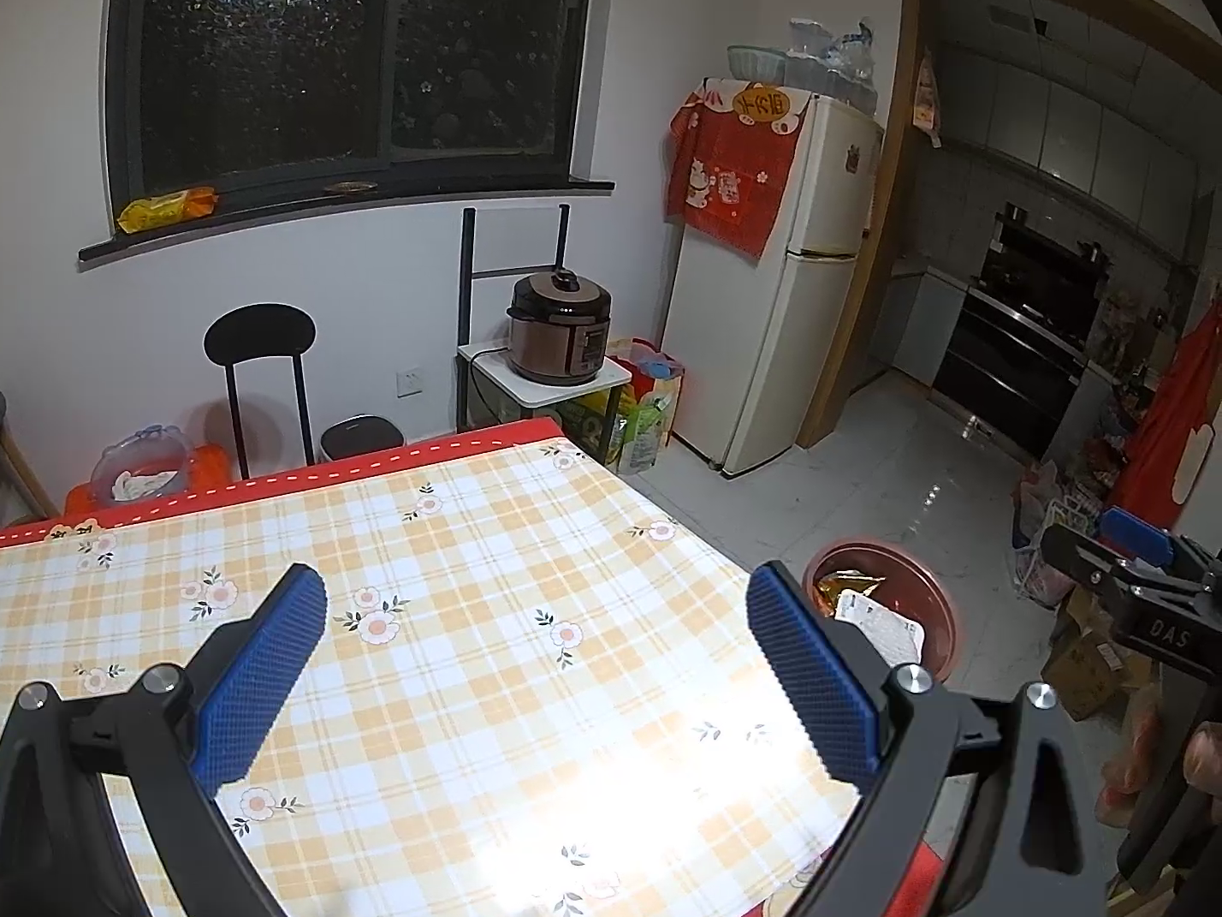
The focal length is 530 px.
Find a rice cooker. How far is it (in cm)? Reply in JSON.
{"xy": [560, 329], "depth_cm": 134.5}
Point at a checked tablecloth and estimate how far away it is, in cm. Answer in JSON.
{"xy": [453, 603], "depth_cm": 49.3}
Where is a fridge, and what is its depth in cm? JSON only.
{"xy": [795, 286], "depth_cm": 145.2}
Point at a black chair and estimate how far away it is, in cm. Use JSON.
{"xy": [261, 336], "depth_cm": 97.7}
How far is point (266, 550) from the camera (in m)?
0.51
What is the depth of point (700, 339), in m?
1.82
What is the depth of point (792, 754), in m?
0.35
